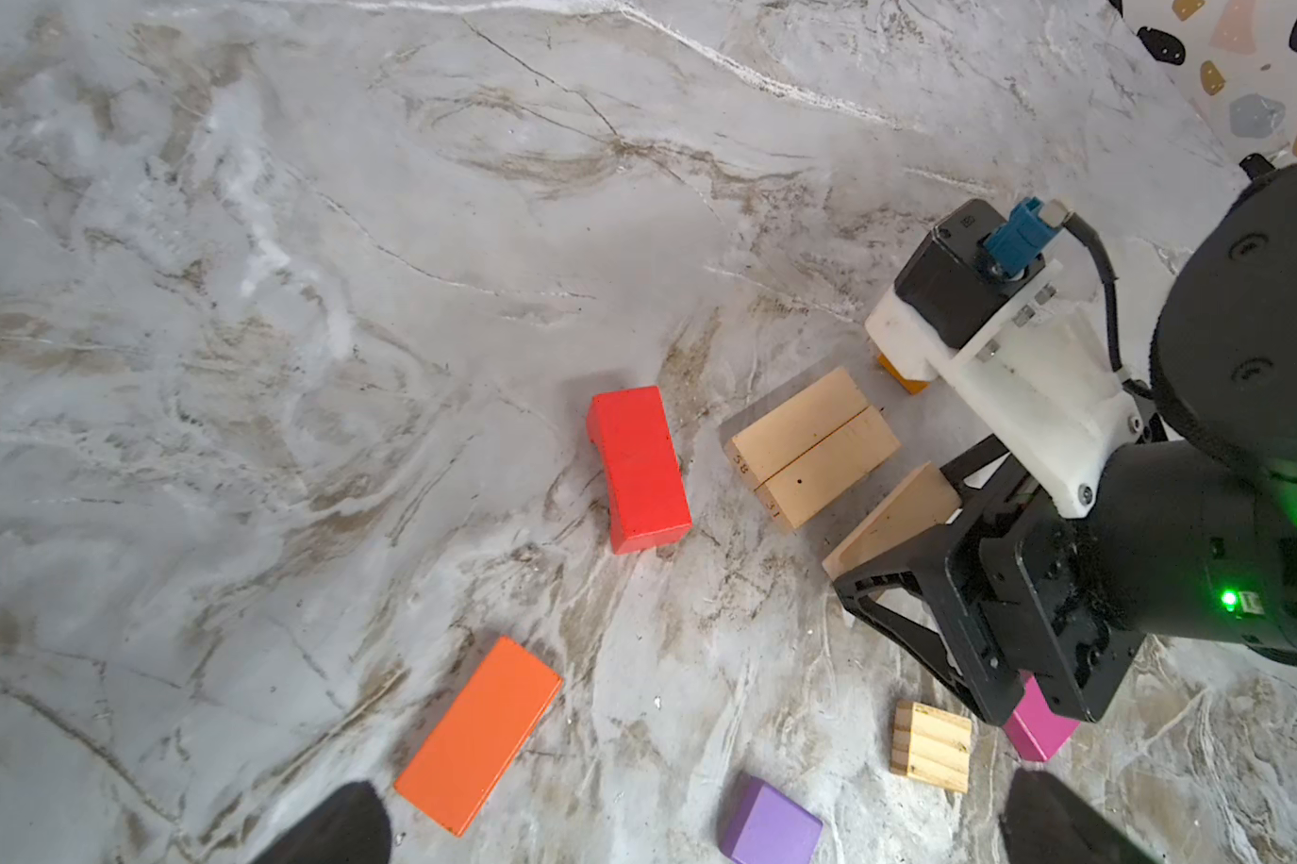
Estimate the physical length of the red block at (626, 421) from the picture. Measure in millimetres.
roughly 63 millimetres
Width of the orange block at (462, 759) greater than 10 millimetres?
yes
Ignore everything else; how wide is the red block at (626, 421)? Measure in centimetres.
roughly 3.0 centimetres
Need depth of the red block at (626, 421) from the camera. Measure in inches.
roughly 10.7 inches
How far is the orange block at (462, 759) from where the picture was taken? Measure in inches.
roughly 9.1 inches
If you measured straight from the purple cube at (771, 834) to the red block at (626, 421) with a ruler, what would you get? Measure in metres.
roughly 0.164 metres
